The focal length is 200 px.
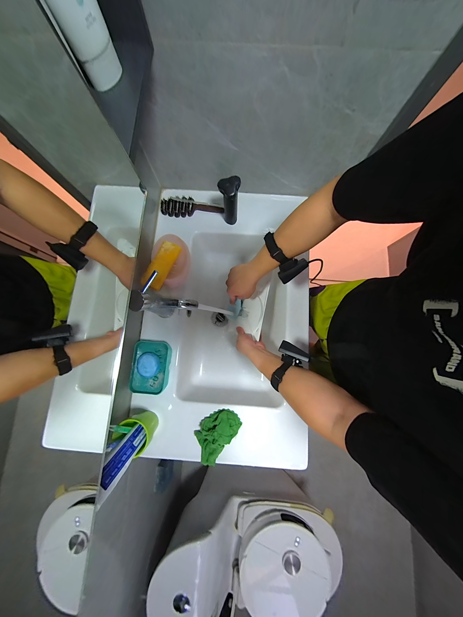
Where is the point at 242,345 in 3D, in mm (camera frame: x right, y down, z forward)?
(29, 101, 551)

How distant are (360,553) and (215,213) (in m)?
1.874

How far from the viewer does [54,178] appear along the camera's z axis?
1.978ft

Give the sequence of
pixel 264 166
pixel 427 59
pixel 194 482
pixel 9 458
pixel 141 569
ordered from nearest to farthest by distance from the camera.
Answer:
1. pixel 427 59
2. pixel 264 166
3. pixel 141 569
4. pixel 194 482
5. pixel 9 458

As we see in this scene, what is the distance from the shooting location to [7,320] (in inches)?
17.06

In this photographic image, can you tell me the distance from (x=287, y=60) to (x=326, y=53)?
6.2 cm

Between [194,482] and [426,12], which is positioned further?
[194,482]

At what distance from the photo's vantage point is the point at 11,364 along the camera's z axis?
0.402 metres

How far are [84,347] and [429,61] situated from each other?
87.2 cm

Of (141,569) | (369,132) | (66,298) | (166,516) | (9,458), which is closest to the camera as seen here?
(369,132)

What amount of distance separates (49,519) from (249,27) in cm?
152.7

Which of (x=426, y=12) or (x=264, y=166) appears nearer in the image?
(x=426, y=12)

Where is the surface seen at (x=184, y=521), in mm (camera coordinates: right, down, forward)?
(-187, 855, 804)

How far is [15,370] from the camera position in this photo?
0.400 meters

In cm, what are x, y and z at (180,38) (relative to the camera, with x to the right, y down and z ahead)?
(-8.3, -44.1, 32.8)

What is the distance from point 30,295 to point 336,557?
4.493 feet

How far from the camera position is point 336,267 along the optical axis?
134.5 centimetres

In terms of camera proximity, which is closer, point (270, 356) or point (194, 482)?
point (270, 356)

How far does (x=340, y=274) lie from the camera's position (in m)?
1.363

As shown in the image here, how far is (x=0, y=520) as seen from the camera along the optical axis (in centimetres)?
111.7

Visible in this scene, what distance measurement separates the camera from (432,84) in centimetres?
35.2

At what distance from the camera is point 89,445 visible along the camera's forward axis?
21.00 inches

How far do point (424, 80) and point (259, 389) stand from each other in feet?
2.558
